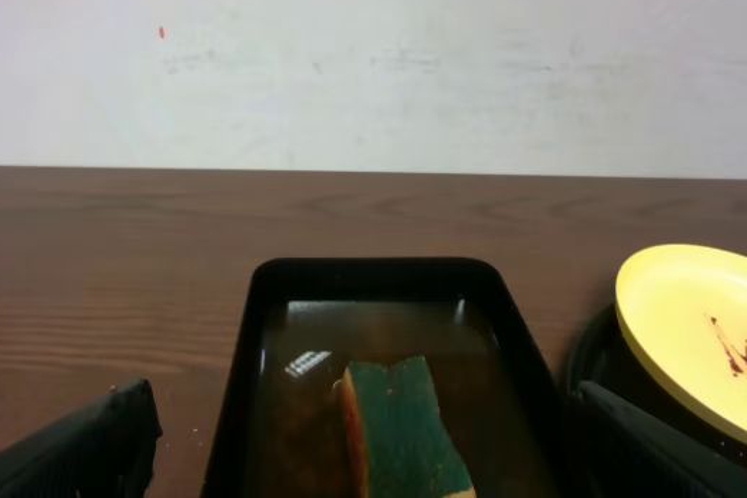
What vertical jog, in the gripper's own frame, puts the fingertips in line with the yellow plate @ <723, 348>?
down 5.5 inches
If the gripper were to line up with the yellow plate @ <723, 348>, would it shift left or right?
right
